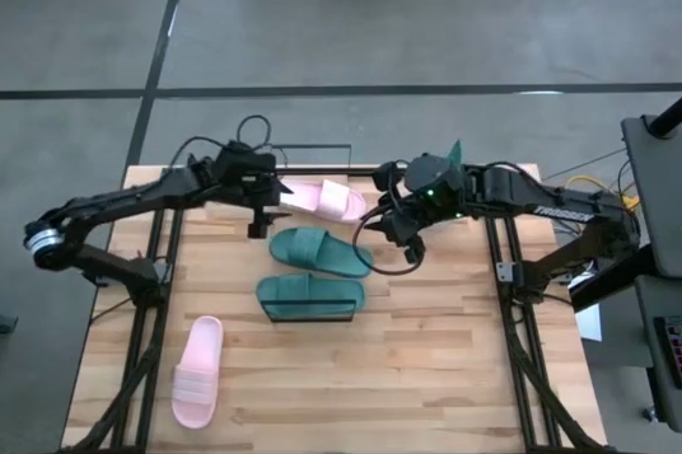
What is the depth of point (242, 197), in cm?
83.1
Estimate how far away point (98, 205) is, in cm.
68.4
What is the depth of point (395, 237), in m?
0.668
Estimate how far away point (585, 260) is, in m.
0.759
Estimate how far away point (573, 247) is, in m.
0.771
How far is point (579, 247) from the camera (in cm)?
75.4
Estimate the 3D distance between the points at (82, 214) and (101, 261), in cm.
15.6
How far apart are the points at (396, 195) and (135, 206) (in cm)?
45.9
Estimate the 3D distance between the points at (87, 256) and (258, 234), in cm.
32.3
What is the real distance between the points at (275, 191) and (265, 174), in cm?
3.9
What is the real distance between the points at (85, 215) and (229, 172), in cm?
25.2
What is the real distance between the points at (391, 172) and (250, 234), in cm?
34.3
